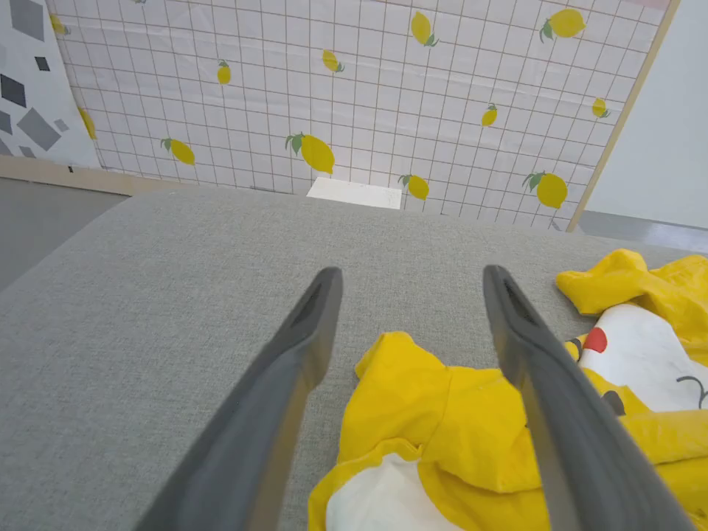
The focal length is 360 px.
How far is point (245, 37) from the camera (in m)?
0.73
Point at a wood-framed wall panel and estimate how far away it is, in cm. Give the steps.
Location: (369, 88)
Opposite edges: (89, 115), (627, 115)
Apparent span = 627 - 89 = 538 px
Actual span ≈ 125.5 cm
Distance = focal length · actual span / apparent span = 360 · 125.5 / 538 = 84.0 cm
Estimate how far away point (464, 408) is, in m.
0.19
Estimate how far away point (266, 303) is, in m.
0.27
